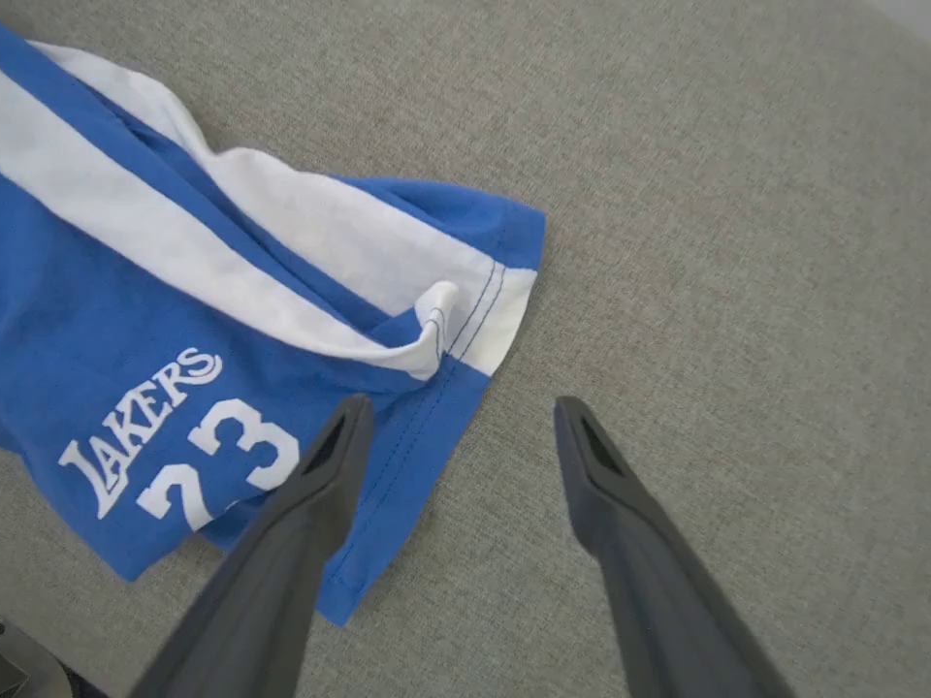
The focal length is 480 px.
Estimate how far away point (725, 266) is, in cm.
19.4
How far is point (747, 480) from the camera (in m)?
0.177
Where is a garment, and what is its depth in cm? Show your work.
Location: (132, 294)
Edges: (55, 509), (195, 126)
Span in the image = sqrt((195 - 55)^2 + (509 - 126)^2) = 408 px
Physical span: about 12.9 cm
Depth = focal length * physical span / span in the image = 480 * 12.9 / 408 = 15.2 cm
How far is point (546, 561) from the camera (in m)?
0.169
